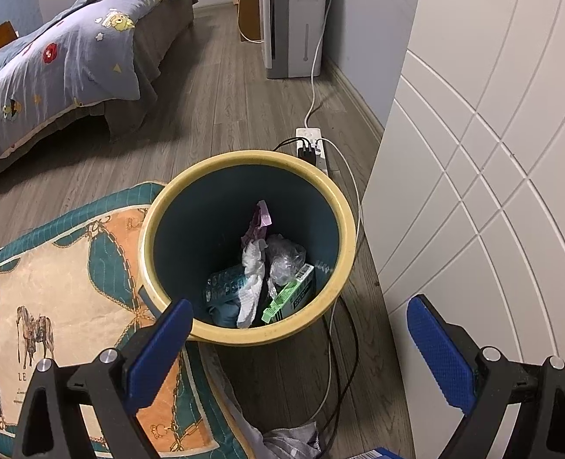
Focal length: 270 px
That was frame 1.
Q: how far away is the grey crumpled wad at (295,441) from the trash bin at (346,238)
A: Approximately 321 millimeters
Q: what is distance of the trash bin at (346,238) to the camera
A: Approximately 290 millimeters
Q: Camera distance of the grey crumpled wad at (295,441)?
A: Approximately 314 millimeters
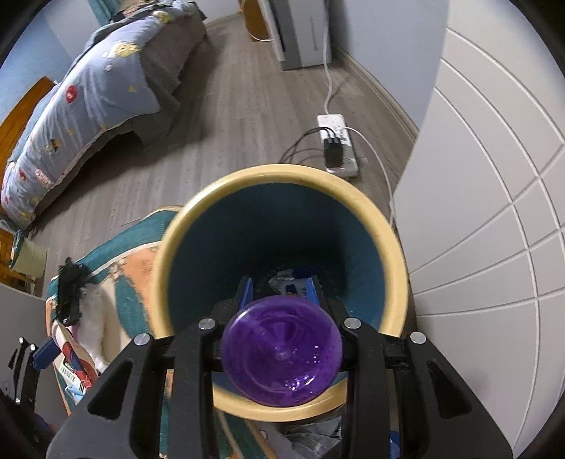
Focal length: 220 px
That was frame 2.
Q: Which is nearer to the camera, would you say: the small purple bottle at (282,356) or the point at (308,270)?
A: The small purple bottle at (282,356)
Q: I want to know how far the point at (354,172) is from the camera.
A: Approximately 493 millimeters
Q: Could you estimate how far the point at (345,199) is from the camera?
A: Approximately 205 millimeters
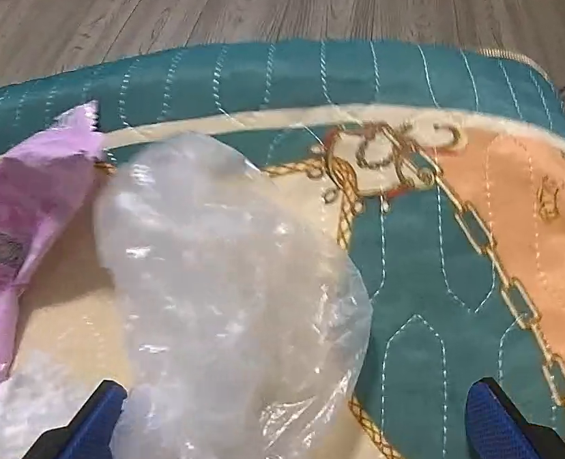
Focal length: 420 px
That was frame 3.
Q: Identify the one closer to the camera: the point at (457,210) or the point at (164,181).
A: The point at (164,181)
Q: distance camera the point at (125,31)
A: Approximately 541 millimeters
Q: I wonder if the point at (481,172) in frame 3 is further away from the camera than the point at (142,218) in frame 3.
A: Yes
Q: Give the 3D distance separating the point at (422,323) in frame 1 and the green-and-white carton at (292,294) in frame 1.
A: Approximately 333 millimeters
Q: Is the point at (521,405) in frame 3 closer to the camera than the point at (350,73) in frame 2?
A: Yes
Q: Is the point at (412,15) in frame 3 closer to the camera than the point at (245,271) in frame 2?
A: No
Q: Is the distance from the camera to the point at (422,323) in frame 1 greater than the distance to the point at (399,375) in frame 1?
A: No
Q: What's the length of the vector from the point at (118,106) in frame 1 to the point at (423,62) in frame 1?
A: Approximately 952 millimeters
